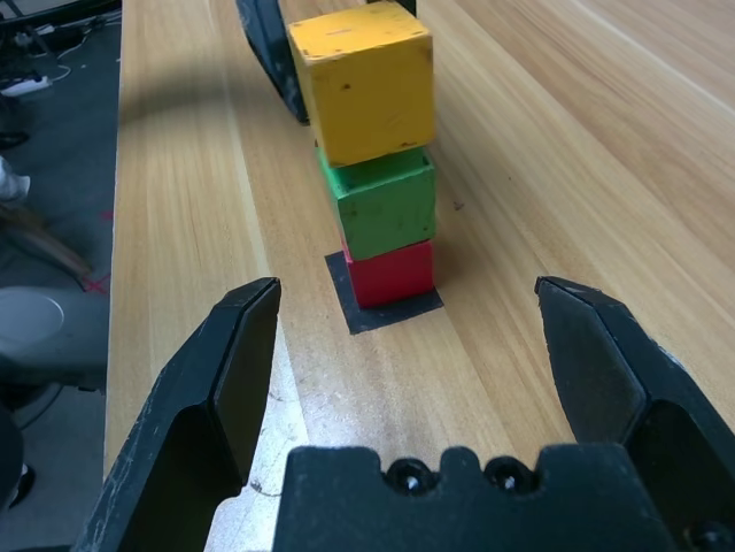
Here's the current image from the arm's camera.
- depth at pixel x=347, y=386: 8.2 inches.
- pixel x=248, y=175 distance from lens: 12.0 inches.
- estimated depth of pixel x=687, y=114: 11.5 inches.
